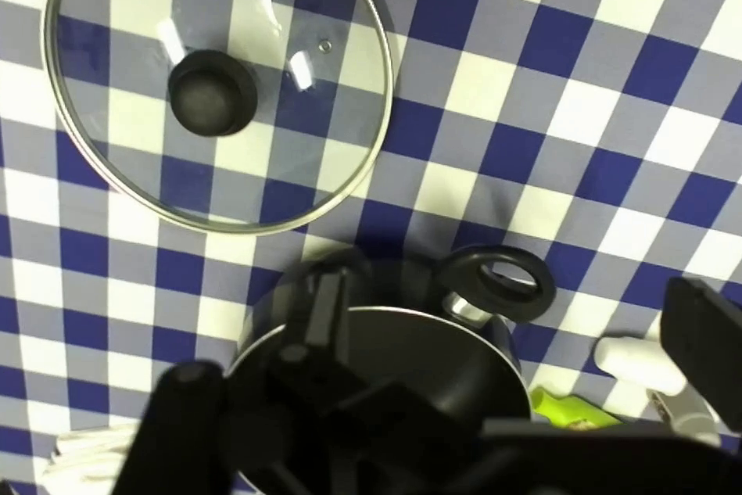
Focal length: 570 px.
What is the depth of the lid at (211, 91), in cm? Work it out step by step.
Physical size ≈ 24.2 cm
Edge pixels: (54, 91), (392, 91)
Size in the image = 392 − 54 = 338 px
Distance = focal length × physical size / size in the image = 570 × 24.2 / 338 = 40.8 cm
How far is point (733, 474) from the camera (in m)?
0.078
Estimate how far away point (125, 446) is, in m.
0.584
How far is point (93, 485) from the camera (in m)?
0.588
